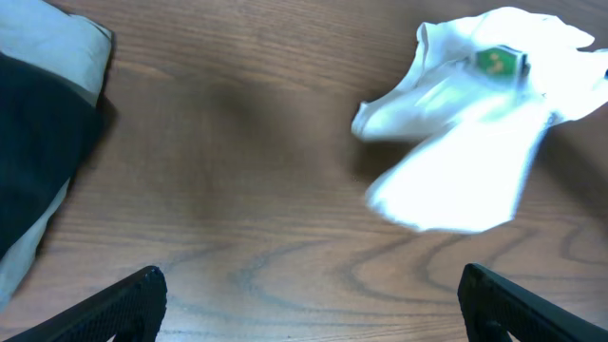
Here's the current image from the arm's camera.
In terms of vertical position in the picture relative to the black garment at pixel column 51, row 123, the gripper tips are further down.
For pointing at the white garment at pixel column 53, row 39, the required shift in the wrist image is up.
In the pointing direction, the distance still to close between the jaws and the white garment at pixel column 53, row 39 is 22.7 cm.
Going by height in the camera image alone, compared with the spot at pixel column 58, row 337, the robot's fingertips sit higher.
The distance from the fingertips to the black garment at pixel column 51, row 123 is 25.4 cm.
